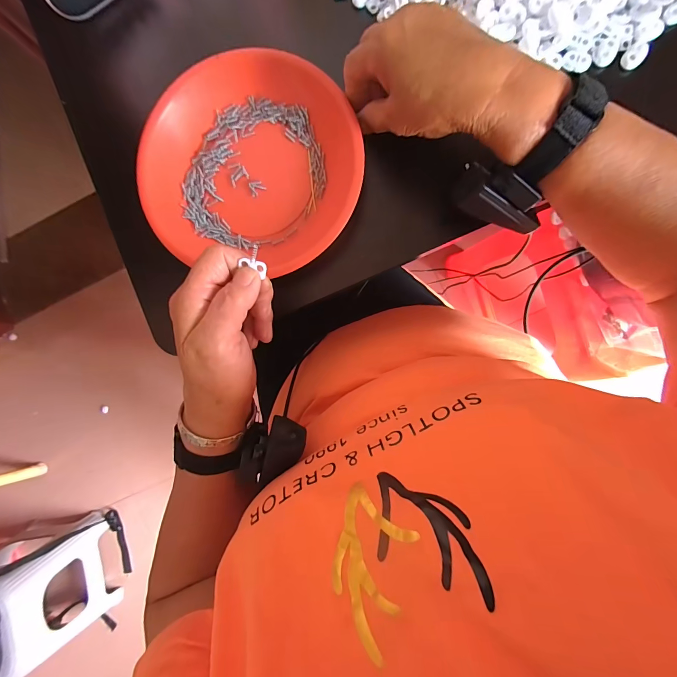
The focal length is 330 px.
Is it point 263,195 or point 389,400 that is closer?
point 389,400

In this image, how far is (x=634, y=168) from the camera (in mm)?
207

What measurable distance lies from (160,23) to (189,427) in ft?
1.405

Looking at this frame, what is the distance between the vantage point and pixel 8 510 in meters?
1.247

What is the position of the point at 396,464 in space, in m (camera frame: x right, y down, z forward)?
(0.035, 0.076, 0.201)

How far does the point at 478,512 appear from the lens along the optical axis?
164mm

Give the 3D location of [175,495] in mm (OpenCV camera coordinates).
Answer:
(-138, 133, 279)

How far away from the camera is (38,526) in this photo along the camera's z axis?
3.630 feet

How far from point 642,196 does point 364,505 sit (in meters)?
0.258

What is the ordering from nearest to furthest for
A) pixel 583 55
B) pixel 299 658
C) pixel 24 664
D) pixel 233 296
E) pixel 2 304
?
1. pixel 299 658
2. pixel 233 296
3. pixel 583 55
4. pixel 24 664
5. pixel 2 304

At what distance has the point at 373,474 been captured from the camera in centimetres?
20.1

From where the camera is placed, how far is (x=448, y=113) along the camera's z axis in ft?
0.728

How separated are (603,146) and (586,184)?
2.2 cm

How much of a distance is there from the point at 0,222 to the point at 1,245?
8.3cm

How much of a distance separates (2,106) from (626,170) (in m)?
1.773

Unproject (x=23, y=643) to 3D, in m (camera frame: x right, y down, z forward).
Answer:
(-0.797, 0.772, 0.838)

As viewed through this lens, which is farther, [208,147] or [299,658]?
[208,147]

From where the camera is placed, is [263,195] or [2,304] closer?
[263,195]

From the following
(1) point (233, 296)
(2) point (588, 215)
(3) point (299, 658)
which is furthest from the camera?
(2) point (588, 215)

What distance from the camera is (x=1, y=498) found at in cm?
121.6

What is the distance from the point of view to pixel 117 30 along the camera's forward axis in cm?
33.8

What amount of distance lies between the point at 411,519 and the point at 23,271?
1.647 meters

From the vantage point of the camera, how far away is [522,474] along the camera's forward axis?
0.167 meters
